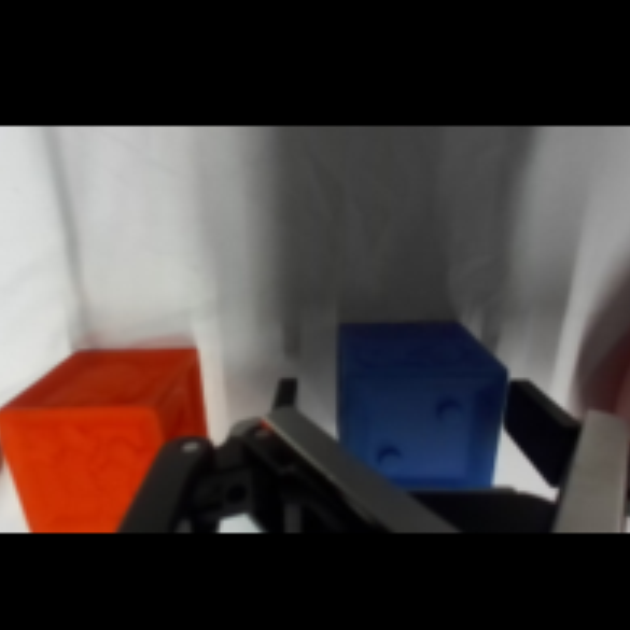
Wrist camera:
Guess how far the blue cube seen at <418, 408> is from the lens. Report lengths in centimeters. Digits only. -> 13.5
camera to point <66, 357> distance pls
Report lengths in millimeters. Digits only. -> 182
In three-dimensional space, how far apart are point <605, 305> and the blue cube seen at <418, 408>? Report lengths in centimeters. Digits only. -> 10.9
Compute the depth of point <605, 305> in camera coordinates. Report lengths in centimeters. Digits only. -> 17.4
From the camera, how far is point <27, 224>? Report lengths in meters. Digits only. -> 0.167
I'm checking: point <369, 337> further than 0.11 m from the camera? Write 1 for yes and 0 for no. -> 1
